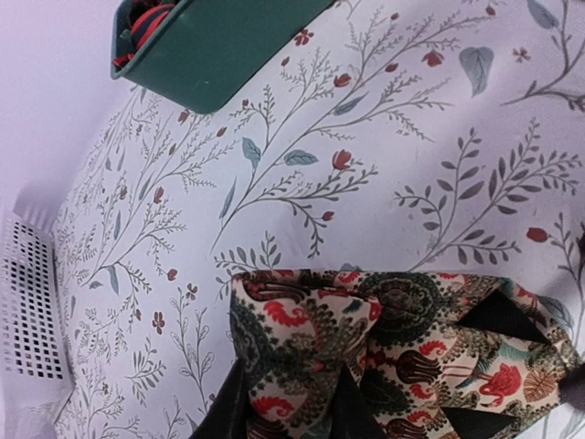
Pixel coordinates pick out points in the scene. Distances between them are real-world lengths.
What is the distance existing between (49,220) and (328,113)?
1.793ft

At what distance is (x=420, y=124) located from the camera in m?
0.140

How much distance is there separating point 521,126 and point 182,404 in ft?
0.845

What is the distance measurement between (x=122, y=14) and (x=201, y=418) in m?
0.388

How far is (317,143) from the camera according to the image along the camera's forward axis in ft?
0.562

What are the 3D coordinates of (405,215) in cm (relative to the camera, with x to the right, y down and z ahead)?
(5.2, 0.0, 13.4)

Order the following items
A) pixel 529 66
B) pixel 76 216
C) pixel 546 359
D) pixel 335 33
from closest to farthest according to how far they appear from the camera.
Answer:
pixel 546 359, pixel 529 66, pixel 335 33, pixel 76 216

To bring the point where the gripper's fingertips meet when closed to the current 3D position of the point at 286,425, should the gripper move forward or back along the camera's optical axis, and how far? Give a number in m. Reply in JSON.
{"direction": "back", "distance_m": 0.032}

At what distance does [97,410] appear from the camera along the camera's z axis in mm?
244

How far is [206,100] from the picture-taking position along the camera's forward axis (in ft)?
0.699

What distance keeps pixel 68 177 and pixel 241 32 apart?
431 millimetres

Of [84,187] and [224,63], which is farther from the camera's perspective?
[84,187]

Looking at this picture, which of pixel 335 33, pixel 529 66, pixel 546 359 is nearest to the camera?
pixel 546 359

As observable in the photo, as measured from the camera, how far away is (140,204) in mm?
265

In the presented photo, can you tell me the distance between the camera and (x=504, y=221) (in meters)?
0.109

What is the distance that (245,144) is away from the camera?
204 millimetres

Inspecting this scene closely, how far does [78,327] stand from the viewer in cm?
29.8

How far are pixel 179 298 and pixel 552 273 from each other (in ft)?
0.707

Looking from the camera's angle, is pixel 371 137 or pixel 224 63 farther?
pixel 224 63

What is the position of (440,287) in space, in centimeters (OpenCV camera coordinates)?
(5.9, 2.9, 11.1)

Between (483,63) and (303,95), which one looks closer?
(483,63)

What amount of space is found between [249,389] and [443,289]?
0.271ft

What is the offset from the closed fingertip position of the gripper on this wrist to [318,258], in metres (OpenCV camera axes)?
(0.014, -0.030, 0.060)

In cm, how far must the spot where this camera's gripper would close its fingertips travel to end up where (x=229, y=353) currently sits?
8.8

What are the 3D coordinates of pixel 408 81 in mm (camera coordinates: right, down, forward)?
(63, -71, 149)

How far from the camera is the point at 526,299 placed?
0.092 meters

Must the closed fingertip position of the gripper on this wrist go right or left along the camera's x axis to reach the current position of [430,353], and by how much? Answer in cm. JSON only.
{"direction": "right", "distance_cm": 5.1}
